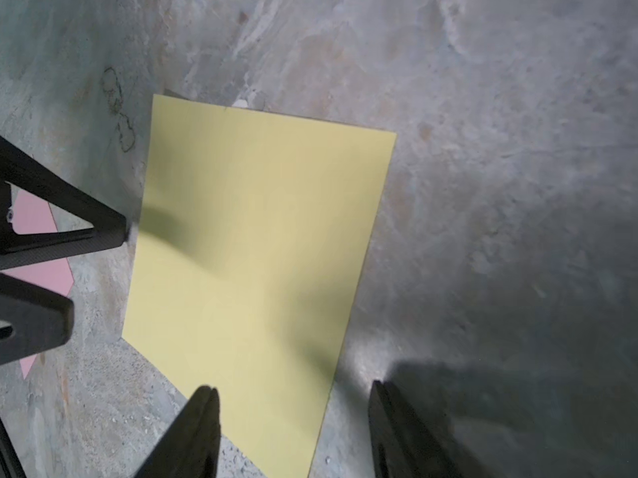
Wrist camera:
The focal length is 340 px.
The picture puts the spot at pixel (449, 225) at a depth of 9.1 cm.
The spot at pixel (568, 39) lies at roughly 7.7 cm from the camera.
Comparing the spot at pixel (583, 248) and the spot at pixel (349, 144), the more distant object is the spot at pixel (349, 144).
